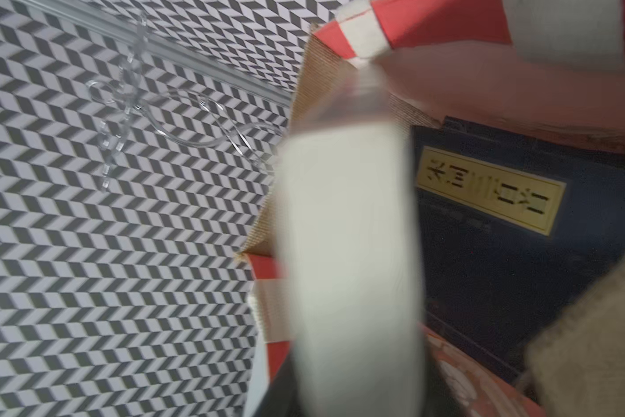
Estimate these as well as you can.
how far is the yellow label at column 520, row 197 in front of gripper along the direction its pointing
Round it.
Around 9 centimeters forward.
State whether the yellow label appears left or right of the gripper.
The answer is right.
